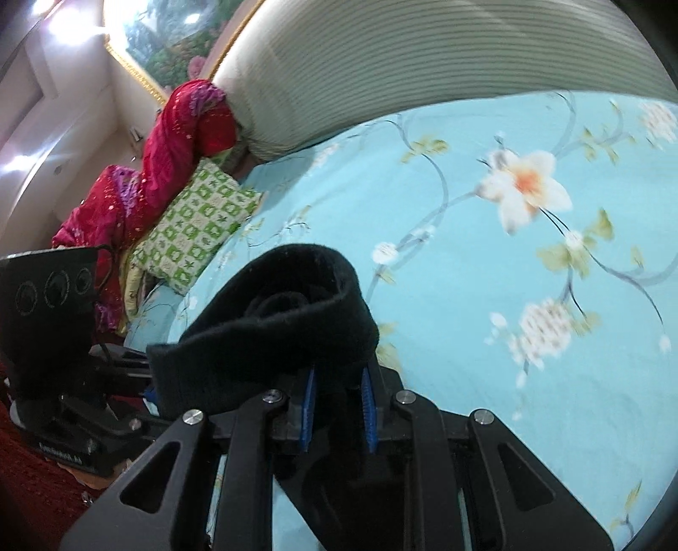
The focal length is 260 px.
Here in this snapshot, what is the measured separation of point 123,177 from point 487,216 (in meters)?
0.915

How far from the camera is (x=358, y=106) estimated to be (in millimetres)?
406

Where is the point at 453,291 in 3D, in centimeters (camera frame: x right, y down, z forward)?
(10.1, 1.0, 21.1)

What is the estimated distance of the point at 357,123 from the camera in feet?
1.472

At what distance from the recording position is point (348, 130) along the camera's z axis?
44.9 centimetres

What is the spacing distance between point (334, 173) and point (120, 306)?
0.679 metres

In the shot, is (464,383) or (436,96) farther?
(436,96)

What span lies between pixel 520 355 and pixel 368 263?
0.613ft

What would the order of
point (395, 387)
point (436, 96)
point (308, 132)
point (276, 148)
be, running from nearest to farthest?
point (395, 387), point (436, 96), point (308, 132), point (276, 148)

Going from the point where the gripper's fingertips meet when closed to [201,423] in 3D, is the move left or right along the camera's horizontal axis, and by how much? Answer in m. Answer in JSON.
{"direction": "left", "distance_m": 0.046}

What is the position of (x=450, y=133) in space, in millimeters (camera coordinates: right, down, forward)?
(148, -192, 278)

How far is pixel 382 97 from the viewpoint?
0.363 meters

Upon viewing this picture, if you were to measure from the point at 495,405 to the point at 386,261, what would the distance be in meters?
0.181

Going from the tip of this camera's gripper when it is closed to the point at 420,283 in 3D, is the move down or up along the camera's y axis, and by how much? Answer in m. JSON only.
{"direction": "up", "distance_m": 0.034}

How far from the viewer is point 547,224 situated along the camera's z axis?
17.5cm

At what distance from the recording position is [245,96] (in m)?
0.495

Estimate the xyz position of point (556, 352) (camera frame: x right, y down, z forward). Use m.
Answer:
(0.150, 0.049, 0.126)

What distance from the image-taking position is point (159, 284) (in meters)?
0.611

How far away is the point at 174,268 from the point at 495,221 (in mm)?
670

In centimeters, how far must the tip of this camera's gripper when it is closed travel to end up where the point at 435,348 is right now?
10.2

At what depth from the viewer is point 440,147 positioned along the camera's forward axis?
0.940 feet

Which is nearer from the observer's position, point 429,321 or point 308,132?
point 429,321

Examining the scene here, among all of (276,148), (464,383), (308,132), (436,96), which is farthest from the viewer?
(276,148)

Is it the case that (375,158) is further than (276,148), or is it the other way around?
(276,148)

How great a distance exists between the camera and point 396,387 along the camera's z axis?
0.300 feet

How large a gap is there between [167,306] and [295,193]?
44.9 centimetres

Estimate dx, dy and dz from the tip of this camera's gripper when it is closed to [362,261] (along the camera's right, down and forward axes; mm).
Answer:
(28, -58, 168)
